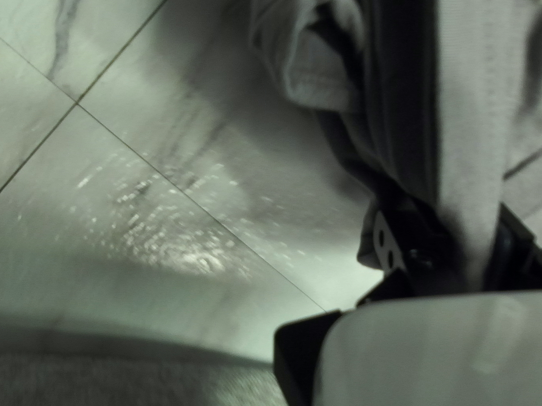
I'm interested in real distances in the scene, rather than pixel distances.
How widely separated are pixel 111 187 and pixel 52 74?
0.049 metres

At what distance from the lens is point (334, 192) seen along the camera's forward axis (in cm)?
19.1

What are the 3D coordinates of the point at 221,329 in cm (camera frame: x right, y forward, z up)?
(-2.5, 20.1, -6.3)

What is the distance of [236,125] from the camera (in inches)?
6.86

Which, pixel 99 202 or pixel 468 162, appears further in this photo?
pixel 99 202

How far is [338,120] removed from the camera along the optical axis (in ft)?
0.457

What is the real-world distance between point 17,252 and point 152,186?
0.212 ft

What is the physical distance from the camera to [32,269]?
17.7 centimetres

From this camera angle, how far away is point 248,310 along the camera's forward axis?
20.1 centimetres

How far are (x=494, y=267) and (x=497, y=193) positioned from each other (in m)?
0.023

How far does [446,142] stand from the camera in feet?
0.360

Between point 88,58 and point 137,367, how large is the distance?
0.129 meters

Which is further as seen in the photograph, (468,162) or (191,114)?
(191,114)

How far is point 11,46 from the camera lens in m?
0.152

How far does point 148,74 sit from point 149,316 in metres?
0.111

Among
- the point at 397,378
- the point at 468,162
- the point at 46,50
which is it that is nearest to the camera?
the point at 397,378

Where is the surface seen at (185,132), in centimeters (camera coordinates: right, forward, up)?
(-3.6, 17.2, 3.0)

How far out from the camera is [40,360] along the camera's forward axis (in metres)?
0.168

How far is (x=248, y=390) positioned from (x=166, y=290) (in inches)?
2.32

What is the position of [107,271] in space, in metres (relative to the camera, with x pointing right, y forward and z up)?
(-0.074, 0.183, -0.031)

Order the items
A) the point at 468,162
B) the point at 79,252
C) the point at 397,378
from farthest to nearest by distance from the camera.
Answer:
the point at 79,252 → the point at 468,162 → the point at 397,378

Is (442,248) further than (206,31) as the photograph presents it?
No

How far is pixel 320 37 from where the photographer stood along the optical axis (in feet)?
0.400
